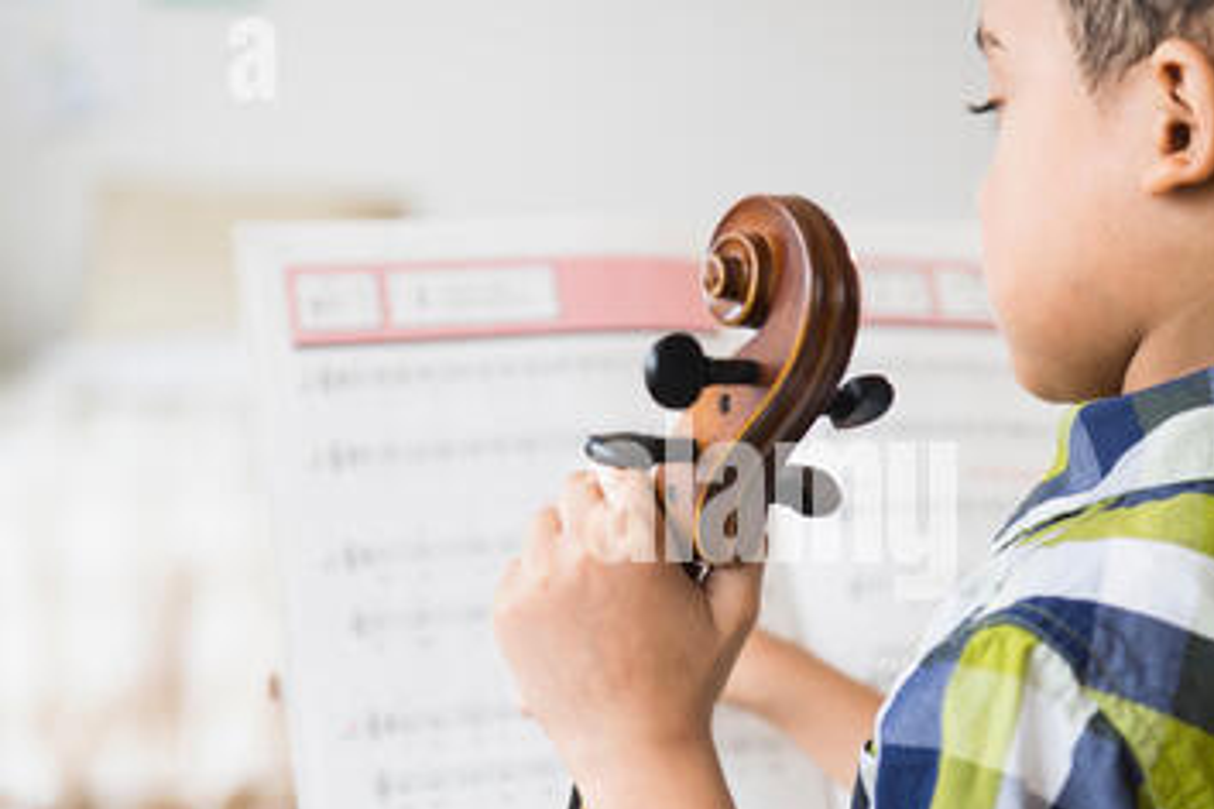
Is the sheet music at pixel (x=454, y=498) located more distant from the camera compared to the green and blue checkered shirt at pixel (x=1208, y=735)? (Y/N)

Y

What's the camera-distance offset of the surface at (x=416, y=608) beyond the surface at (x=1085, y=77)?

34.3 cm

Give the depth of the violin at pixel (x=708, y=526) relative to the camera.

86.6 cm

